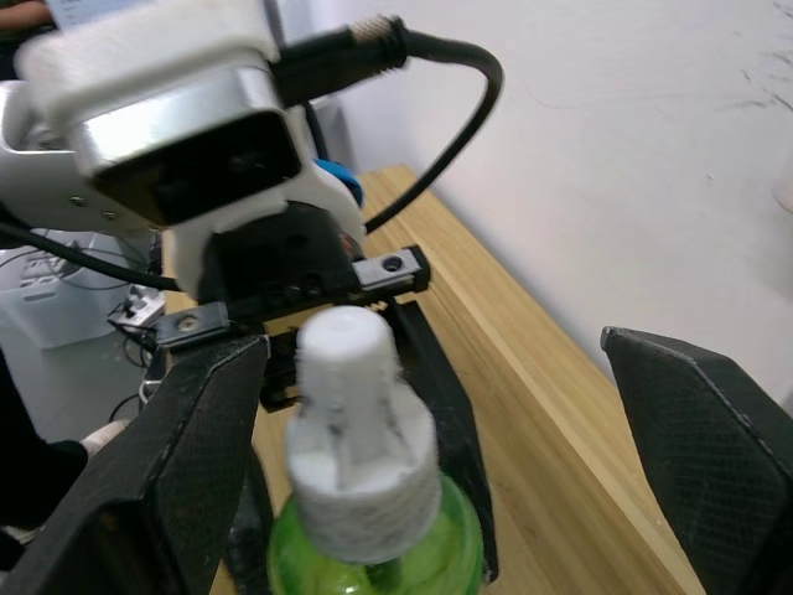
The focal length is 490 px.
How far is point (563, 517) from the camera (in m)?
0.265
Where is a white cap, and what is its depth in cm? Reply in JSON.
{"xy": [362, 451], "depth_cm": 7.7}
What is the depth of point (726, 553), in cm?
6.5
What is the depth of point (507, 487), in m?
0.280
